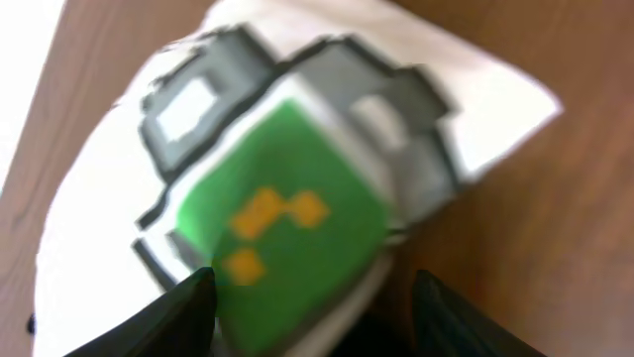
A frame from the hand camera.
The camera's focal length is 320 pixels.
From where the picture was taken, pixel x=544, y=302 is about 9.2 centimeters away.
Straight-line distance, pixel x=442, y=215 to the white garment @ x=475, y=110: 3.7 centimeters.
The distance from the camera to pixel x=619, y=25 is 9.1 centimeters.
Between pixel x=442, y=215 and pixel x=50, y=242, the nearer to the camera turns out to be pixel x=442, y=215.
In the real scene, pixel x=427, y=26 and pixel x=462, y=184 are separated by 5.5 centimeters, point to point.
